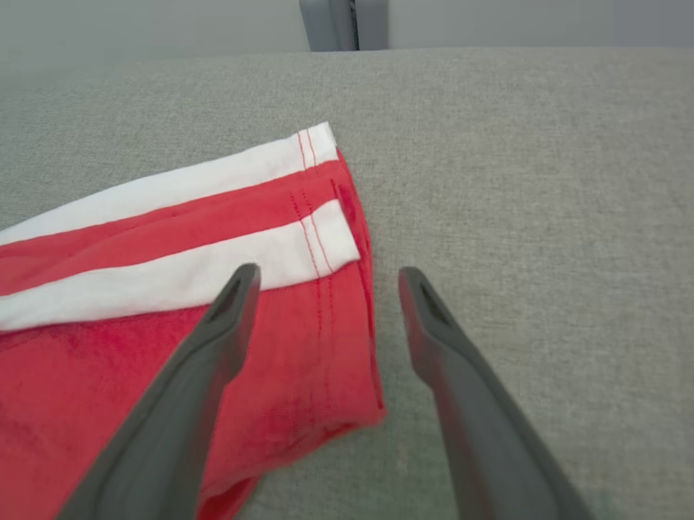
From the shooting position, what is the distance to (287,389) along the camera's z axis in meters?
0.13

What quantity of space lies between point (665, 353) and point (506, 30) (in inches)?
17.52

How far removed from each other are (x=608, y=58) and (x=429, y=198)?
13.5 centimetres

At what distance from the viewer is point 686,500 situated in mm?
106

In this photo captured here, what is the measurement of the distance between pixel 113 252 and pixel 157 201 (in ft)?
0.10

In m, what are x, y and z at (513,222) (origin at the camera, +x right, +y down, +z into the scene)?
(0.068, -0.016, 0.147)

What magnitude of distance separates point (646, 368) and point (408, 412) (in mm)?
82

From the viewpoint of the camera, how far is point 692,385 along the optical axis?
0.384 feet

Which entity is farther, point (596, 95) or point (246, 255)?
point (596, 95)

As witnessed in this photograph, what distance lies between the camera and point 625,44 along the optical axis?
1.360 ft

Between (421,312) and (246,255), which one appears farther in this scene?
(246,255)

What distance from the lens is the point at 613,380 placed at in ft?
0.39

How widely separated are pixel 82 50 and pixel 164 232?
60.9 cm

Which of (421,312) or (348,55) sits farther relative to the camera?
(348,55)

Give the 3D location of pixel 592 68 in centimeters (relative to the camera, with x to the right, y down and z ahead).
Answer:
(12.8, -10.0, 18.3)

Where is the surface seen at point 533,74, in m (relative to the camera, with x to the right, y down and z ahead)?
(0.098, -0.098, 0.185)

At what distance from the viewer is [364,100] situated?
188 mm

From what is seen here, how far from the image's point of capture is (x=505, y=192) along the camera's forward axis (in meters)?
0.15

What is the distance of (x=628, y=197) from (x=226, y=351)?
0.542 feet

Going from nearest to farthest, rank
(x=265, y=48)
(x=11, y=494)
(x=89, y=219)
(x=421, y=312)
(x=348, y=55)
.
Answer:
(x=421, y=312) → (x=11, y=494) → (x=89, y=219) → (x=348, y=55) → (x=265, y=48)

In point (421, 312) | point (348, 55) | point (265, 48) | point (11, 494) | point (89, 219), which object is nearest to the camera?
point (421, 312)

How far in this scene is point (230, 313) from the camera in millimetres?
83

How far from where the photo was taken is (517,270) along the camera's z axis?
13.8cm
